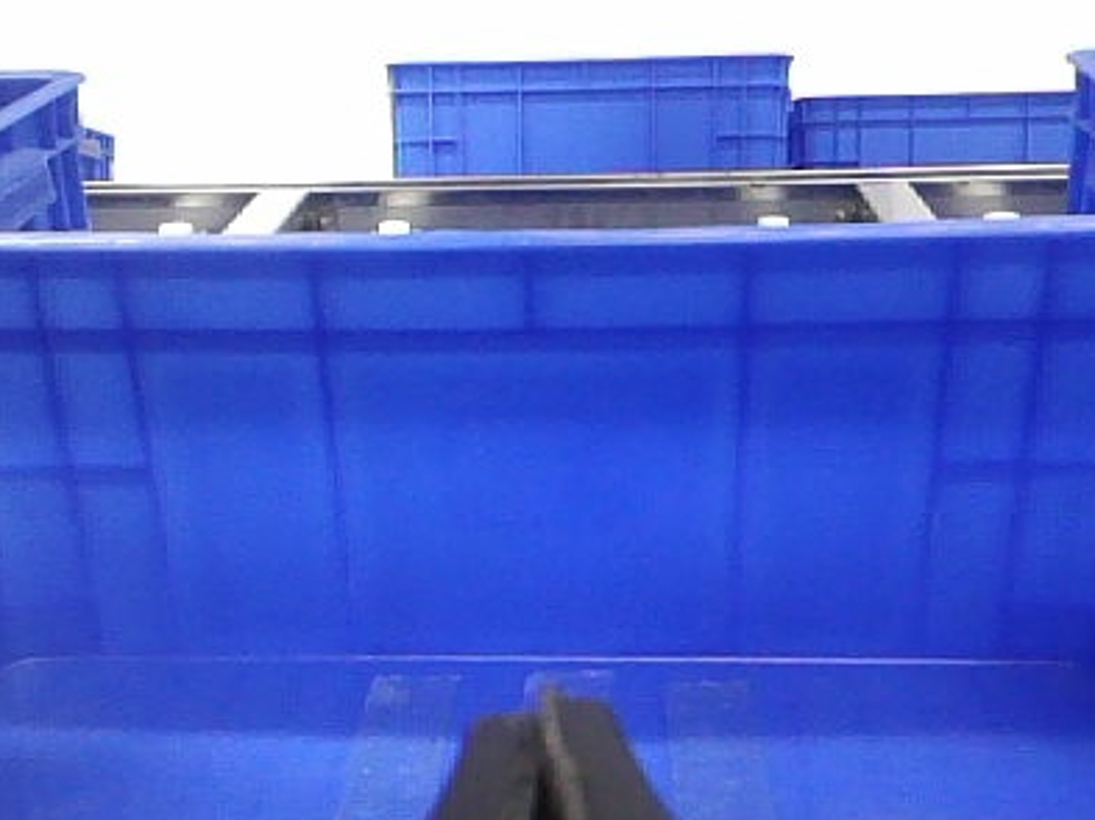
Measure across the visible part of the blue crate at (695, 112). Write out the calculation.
Real size ≈ 38.6 cm
Edges: (395, 122), (787, 110)
Size in pixels = √((787 − 395)² + (122 − 110)²) = 392 px
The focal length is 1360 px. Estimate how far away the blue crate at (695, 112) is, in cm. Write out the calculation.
Distance = focal length × real size ÷ size in pixels = 1360 × 38.6 ÷ 392 = 133.9 cm
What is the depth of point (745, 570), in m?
0.46
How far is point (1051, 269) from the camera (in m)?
0.42
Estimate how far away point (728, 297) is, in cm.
42.4
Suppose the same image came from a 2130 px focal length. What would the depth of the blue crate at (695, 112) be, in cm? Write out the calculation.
Distance = focal length × real size ÷ size in pixels = 2130 × 38.6 ÷ 392 = 209.7 cm
